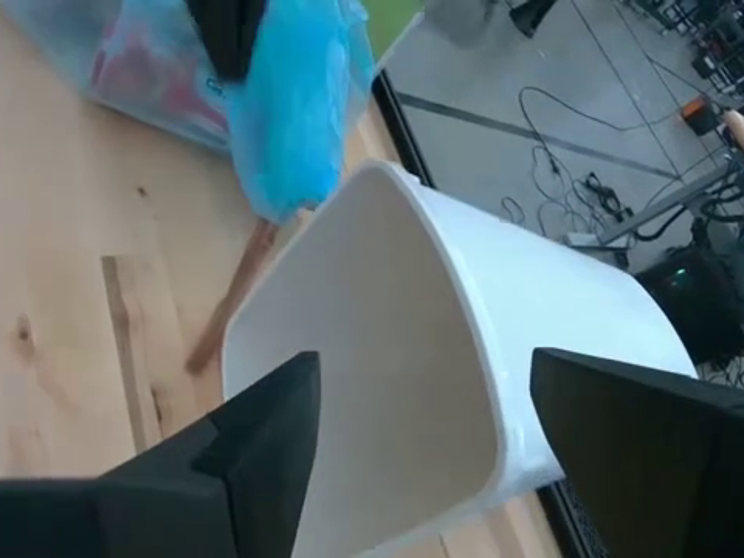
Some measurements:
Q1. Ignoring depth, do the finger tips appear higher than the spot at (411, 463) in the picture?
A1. yes

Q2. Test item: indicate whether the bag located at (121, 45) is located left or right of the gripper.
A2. left

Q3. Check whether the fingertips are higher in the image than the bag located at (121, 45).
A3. no

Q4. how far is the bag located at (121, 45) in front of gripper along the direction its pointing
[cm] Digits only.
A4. 32.9

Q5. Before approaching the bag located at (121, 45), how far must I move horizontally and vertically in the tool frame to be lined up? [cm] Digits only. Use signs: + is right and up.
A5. [-20.9, 9.2]

